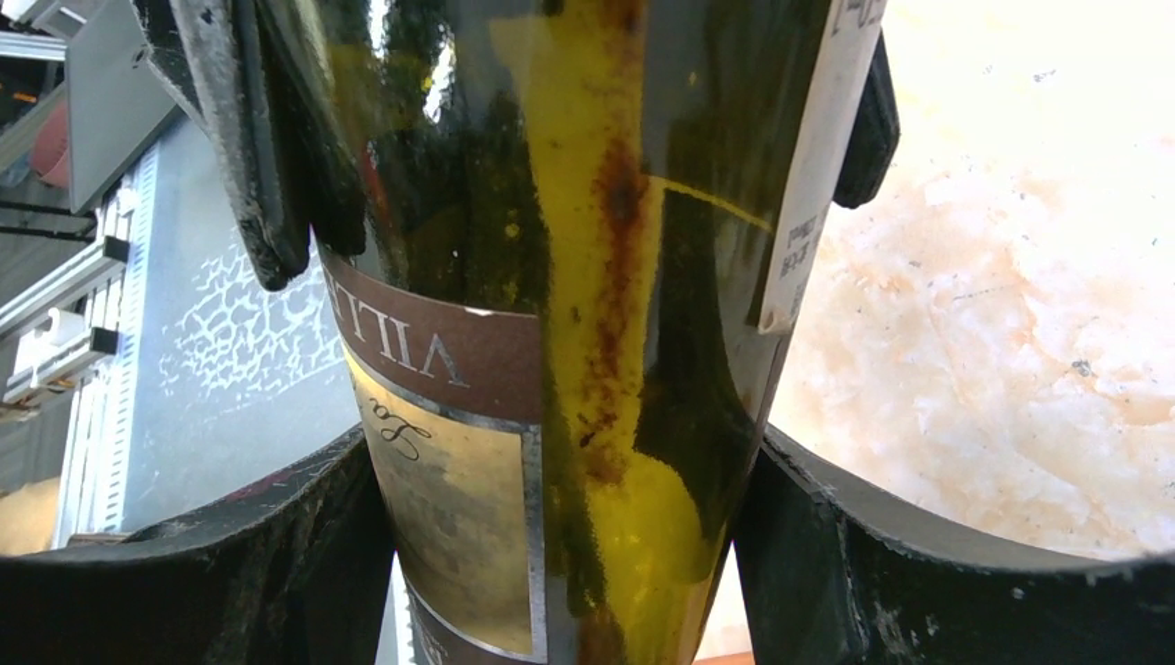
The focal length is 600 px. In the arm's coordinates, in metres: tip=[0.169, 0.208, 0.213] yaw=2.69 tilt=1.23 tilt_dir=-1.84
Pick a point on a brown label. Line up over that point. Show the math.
Brown label: at (438, 347)
Spot straight below the gripper: (572, 419)
Error right in the picture ≈ 0.022 m, ignoring height (the point only appears left of the landing spot because of the viewpoint)
Error up in the picture ≈ -0.006 m, ignoring height (the point only appears above the landing spot because of the viewpoint)
Picture right, in the arm's axes = (cos(yaw), sin(yaw)) = (cos(2.69), sin(2.69)) = (-0.900, 0.436)
Picture up, in the arm's axes = (-sin(yaw), cos(yaw)) = (-0.436, -0.900)
Move = error right × picture right + error up × picture up = 0.022 × (-0.900, 0.436) + (-0.006) × (-0.436, -0.900) = (-0.017, 0.015) m
Goal = tip + move = (0.169, 0.208) + (-0.017, 0.015) = (0.152, 0.223) m
Length of the move = √((-0.017)² + 0.015²) = 0.023 m
Already lined up (within 0.02 m)? 0.023 ≥ 0.02, so no
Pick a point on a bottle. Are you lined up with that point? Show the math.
Bottle: at (564, 139)
Spot straight below the gripper: (572, 419)
Error right in the picture ≈ 0.044 m
Error up in the picture ≈ 0.009 m
Picture right, in the arm's axes = (cos(yaw), sin(yaw)) = (cos(2.69), sin(2.69)) = (-0.900, 0.436)
Picture up, in the arm's axes = (-sin(yaw), cos(yaw)) = (-0.436, -0.900)
Move = error right × picture right + error up × picture up = 0.044 × (-0.900, 0.436) + 0.009 × (-0.436, -0.900) = (-0.044, 0.011) m
Goal = tip + move = (0.169, 0.208) + (-0.044, 0.011) = (0.125, 0.219) m
Length of the move = √((-0.044)² + 0.011²) = 0.045 m
Lined up (within 0.02 m)? 0.045 ≥ 0.02, so no
